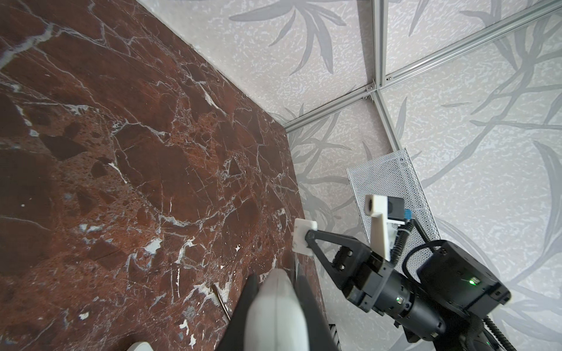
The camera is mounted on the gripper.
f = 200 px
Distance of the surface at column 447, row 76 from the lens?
Around 64.7 cm.
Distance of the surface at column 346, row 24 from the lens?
Around 49.7 cm.
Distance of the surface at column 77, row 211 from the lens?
Around 18.9 cm.
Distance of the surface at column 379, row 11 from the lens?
Around 44.4 cm.
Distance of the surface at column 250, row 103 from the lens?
Around 59.3 cm.
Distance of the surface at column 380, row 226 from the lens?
Around 27.8 cm.
